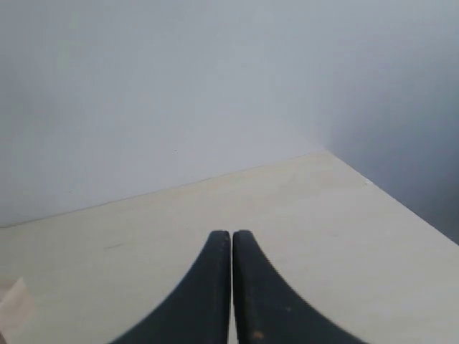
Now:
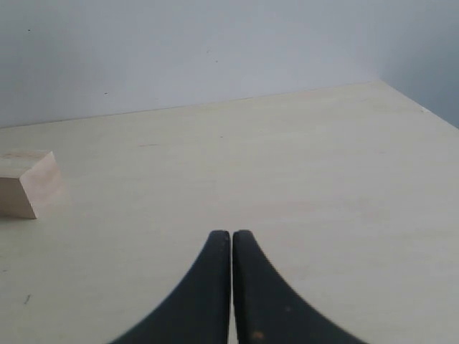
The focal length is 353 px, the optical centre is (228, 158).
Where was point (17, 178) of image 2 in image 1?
out of view
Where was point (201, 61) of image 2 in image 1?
[162, 153]
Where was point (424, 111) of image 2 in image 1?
[368, 183]
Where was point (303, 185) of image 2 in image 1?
hidden
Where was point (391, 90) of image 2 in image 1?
[338, 161]
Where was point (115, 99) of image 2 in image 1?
[80, 196]
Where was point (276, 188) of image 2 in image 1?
hidden
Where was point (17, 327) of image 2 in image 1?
out of view
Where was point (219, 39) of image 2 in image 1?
[177, 133]
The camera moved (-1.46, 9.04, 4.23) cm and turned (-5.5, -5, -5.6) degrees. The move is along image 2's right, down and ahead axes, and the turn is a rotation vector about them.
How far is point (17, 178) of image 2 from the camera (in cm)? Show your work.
Same point in image 1: out of view, so can't triangulate
Depth by eye ≈ 39.8 cm
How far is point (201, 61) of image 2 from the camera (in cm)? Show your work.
Same point in image 1: (162, 153)
Lens distortion: small
With the camera's turn undone = (162, 153) rotated by (5.5, 5, 5.6) degrees = (196, 114)
Disparity in y = 114 − 61 = 53 px
Pixels from centre = 114 − 158 = -44 px
Depth = (focal length × move down − pixels from centre × move ahead) / disparity = (353 × 9.04 − (-44) × 4.23) / 53 = (3191.12 − (-186.12)) / 53 = 3377.24 / 53 = 63.7 cm
